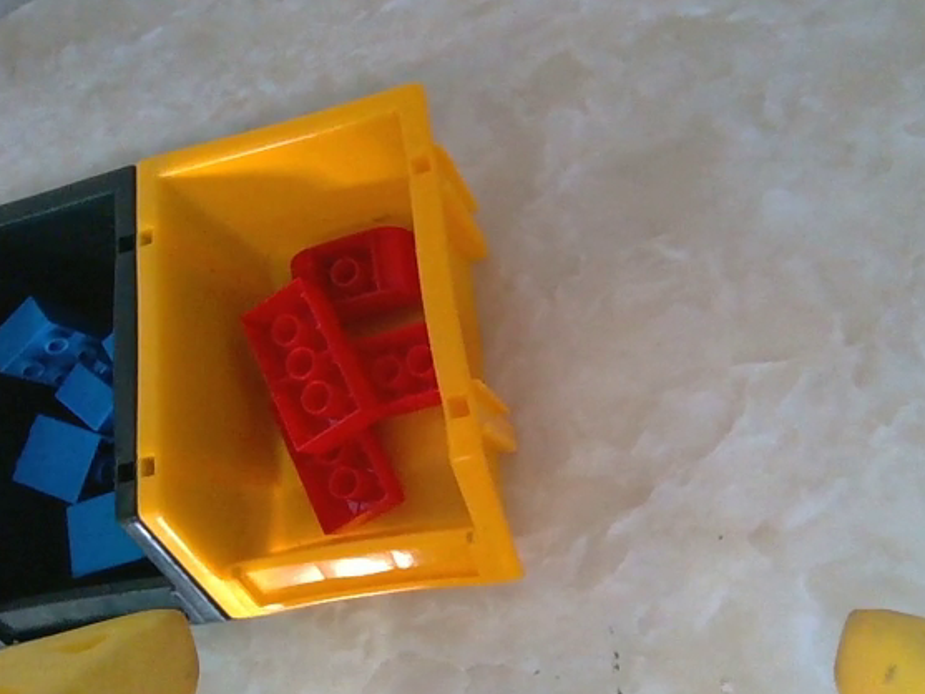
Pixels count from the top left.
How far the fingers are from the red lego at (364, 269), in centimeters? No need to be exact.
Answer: 23
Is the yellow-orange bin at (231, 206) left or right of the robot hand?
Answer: left
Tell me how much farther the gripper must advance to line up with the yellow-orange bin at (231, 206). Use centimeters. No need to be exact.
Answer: 21
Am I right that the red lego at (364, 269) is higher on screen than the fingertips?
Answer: yes
